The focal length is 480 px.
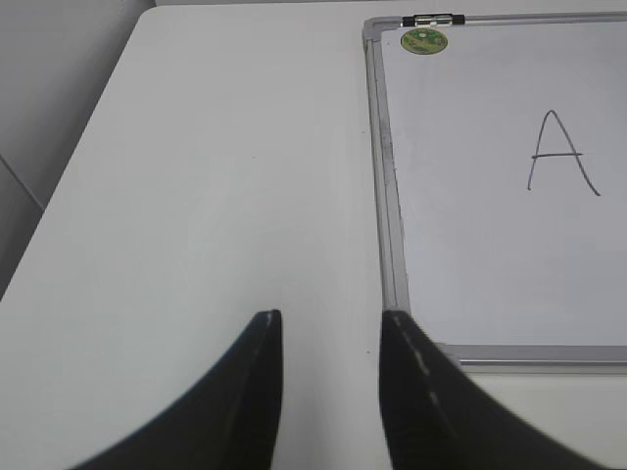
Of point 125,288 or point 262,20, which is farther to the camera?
point 262,20

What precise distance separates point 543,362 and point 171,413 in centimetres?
33.1

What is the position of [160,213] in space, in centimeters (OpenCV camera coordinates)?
(-14.2, -0.5, 44.8)

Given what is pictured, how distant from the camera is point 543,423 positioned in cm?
31.9

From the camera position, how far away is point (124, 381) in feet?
1.152

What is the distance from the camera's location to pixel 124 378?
353 mm

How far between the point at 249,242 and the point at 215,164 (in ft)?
0.353

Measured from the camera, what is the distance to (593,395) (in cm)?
32.8

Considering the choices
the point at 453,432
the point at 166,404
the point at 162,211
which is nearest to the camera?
the point at 453,432

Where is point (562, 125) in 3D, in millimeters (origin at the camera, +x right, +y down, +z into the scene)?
(249, -93, 486)

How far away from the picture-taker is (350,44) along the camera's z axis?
60.5 cm

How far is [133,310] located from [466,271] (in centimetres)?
26.9

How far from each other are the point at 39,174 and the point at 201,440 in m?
0.561

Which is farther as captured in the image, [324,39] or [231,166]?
[324,39]

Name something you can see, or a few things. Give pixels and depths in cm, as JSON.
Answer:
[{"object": "white table", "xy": [197, 176], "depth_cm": 47.6}]

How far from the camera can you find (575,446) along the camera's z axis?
0.309 meters

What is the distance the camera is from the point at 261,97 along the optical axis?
21.58 inches

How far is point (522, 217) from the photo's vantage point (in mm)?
420
